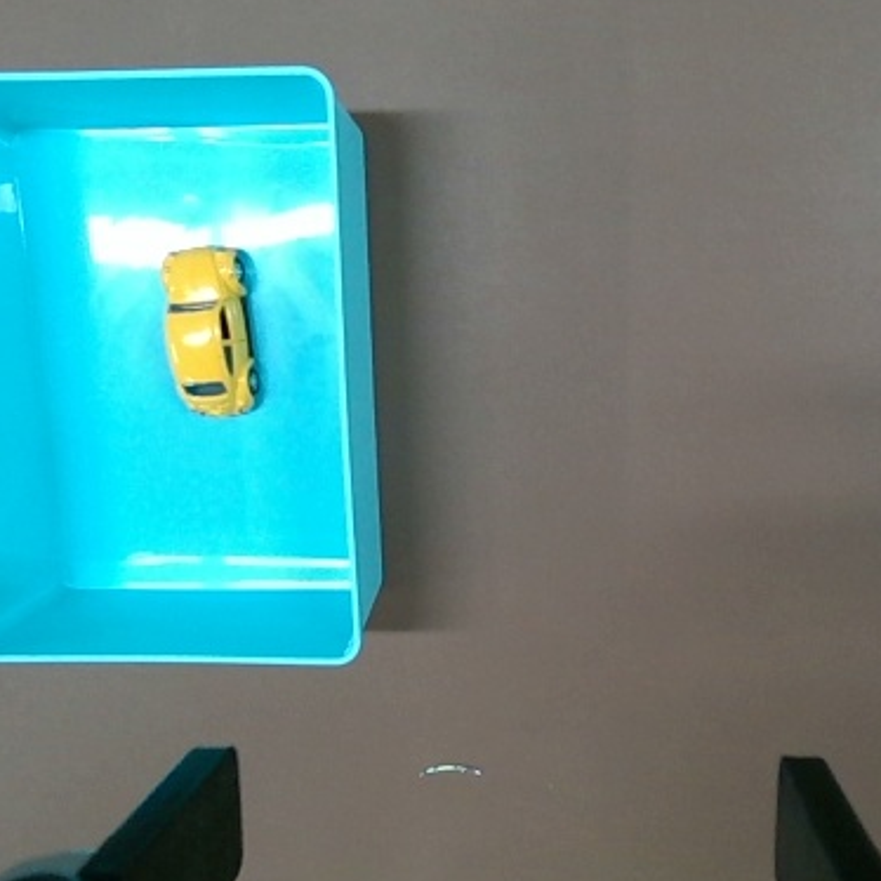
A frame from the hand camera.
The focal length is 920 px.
Gripper-to-yellow beetle car alignment offset, please. A rough figure will do. Left 204 mm, up 105 mm.
Along the approach axis only, how far from the fingertips to the yellow beetle car? A rough figure will do. 387 mm.
